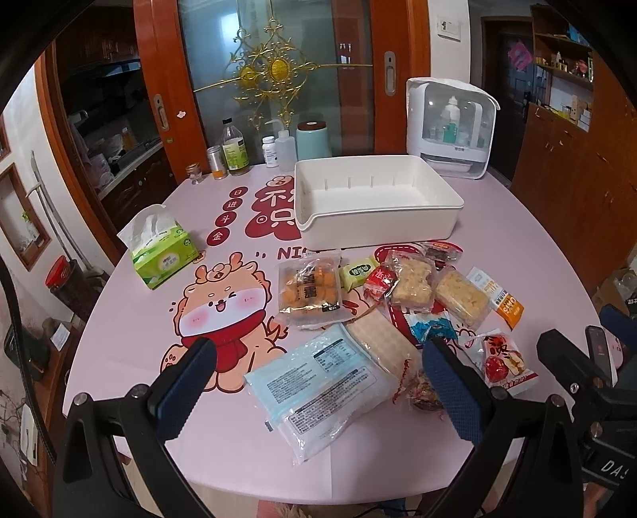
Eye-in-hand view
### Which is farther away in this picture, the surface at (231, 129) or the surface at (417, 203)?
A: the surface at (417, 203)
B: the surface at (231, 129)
B

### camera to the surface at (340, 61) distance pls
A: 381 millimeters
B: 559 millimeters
B

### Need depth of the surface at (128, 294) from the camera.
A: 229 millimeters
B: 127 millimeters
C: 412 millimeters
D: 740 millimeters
C

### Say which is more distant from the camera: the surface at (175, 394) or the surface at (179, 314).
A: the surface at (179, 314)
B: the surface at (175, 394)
A

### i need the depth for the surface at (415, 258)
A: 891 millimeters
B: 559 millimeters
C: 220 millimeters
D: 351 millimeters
D

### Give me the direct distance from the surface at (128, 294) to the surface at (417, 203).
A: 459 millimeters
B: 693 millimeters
B

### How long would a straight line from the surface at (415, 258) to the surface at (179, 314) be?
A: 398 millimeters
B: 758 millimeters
A

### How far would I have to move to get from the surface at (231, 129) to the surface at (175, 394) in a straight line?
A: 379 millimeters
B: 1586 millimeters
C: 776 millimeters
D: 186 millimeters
C

